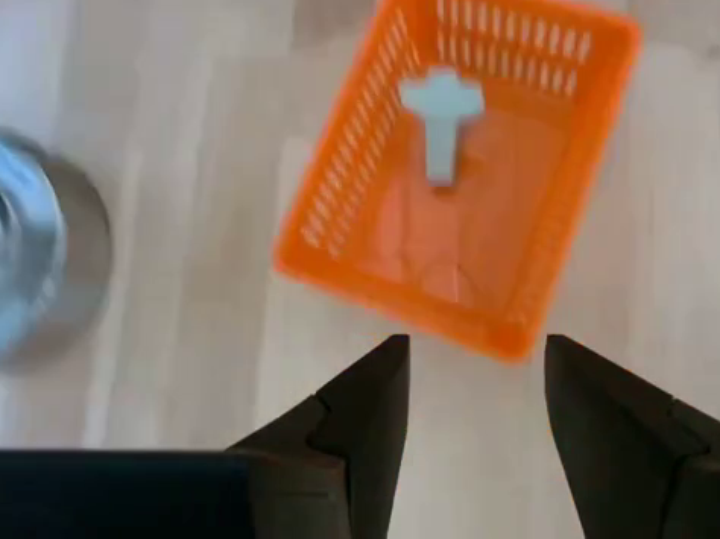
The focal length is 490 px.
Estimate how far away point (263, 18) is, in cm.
28.5
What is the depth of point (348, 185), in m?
0.237
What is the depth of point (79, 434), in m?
0.260
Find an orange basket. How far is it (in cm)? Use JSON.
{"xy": [444, 257], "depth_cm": 25.6}
